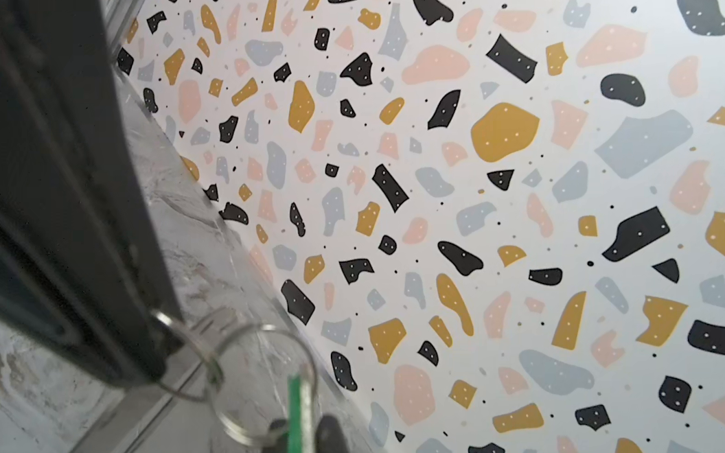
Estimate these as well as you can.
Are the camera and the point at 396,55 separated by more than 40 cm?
Yes.
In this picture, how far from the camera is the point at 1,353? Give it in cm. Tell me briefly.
Relative to the camera, the point at 1,353 sits at a depth of 32.2 cm.
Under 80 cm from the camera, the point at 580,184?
Yes.
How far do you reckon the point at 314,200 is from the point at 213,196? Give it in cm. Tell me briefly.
A string stretched from the point at 314,200 to the point at 213,196 would measure 17.5 cm.
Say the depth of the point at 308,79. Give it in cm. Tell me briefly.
From the viewpoint of this photo, the point at 308,79 is 59.5 cm away.
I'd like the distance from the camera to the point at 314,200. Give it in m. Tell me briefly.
The point at 314,200 has a depth from the camera of 0.606 m.
